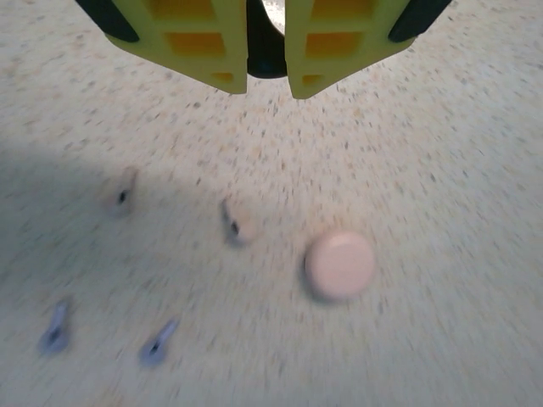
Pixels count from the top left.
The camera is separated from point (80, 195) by 20.4 centimetres.
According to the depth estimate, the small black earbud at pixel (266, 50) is 8.9 centimetres from the camera.
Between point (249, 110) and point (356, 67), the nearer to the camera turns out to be point (356, 67).
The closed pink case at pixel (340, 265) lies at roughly 21.9 centimetres from the camera.
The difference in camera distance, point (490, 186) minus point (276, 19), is 4.3 centimetres.
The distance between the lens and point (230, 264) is 22.5 centimetres.
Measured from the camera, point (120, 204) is 19.5 centimetres away.
